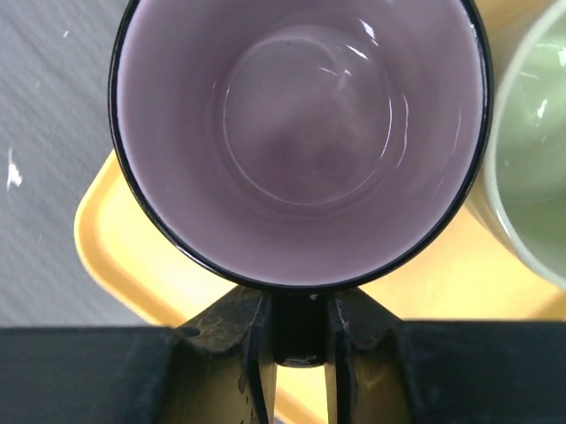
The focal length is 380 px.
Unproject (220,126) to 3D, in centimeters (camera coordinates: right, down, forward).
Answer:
(-2.2, -3.0, 13.7)

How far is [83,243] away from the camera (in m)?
0.210

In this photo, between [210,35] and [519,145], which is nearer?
[210,35]

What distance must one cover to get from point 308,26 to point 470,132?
72 mm

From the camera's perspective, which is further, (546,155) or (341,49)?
(546,155)

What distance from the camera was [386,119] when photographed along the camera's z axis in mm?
135

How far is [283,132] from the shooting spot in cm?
14.4

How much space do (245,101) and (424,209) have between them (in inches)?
2.99

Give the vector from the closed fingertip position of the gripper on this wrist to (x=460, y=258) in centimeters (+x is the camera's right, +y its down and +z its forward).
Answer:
(8.3, 0.4, 3.9)

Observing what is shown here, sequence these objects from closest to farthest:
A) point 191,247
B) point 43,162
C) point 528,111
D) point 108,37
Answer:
point 191,247
point 528,111
point 108,37
point 43,162

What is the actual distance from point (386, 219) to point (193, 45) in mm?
75

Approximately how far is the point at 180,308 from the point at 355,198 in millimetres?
136

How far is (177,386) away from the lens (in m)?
0.044

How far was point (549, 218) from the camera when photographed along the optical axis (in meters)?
0.160

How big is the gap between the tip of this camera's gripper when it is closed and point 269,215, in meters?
0.027

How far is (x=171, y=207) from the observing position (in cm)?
10.3

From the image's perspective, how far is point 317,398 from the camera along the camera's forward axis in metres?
0.222

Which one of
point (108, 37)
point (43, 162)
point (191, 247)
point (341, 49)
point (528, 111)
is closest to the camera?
point (191, 247)

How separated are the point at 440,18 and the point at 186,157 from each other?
0.079 meters

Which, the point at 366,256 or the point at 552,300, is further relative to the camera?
the point at 552,300

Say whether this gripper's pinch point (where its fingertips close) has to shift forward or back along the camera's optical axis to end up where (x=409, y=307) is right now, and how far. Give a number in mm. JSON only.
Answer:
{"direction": "forward", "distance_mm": 50}

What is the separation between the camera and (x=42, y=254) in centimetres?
23.2

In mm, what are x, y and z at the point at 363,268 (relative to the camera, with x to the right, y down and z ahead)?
(21, 15, 97)

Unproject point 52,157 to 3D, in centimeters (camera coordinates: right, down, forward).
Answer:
(-12.4, -2.9, 21.5)

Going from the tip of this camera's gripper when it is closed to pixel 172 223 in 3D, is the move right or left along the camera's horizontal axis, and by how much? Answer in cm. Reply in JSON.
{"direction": "left", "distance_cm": 3.5}

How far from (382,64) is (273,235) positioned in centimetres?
6.9

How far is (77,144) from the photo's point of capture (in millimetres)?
210
